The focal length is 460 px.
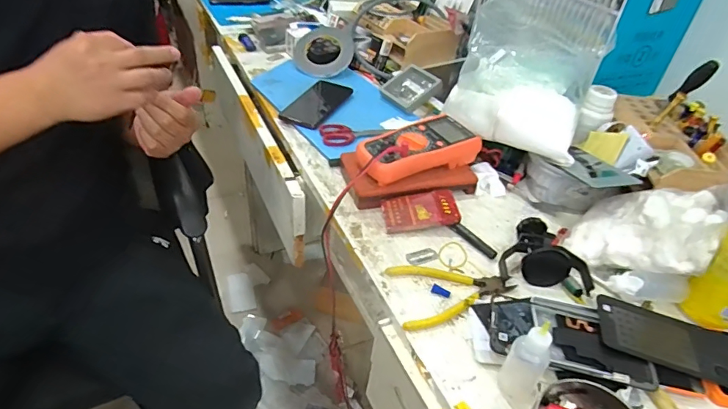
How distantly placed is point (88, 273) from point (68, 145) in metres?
0.21

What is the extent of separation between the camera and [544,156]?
0.66 m

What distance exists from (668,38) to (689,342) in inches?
23.73

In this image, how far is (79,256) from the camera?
752 millimetres

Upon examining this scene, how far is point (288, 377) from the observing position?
4.153 ft

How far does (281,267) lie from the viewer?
5.255 ft

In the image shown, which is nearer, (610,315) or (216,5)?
(610,315)

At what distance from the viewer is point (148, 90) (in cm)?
56.0

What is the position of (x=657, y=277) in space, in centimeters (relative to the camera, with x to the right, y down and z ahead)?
(34.9, 8.7, 55.0)

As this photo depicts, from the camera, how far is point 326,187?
69.8 cm

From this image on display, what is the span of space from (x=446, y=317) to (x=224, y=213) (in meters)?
1.46

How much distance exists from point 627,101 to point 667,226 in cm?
32.9

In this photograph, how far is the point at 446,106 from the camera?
0.80 metres

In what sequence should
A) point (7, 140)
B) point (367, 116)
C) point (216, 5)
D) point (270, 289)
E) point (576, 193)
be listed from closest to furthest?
point (7, 140), point (576, 193), point (367, 116), point (216, 5), point (270, 289)

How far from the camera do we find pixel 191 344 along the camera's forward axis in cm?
77.0

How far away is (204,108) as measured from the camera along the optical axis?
7.114ft

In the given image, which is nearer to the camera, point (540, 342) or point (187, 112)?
point (540, 342)

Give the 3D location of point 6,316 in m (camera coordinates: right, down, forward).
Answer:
(-0.503, 0.158, 0.653)

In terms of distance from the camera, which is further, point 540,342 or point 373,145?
point 373,145

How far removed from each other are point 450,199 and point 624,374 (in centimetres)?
29.5

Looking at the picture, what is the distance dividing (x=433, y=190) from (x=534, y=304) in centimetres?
21.3

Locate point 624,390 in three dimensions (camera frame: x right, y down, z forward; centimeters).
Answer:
(26.2, 18.7, 46.5)

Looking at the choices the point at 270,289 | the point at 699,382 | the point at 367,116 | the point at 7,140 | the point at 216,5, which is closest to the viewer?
the point at 699,382
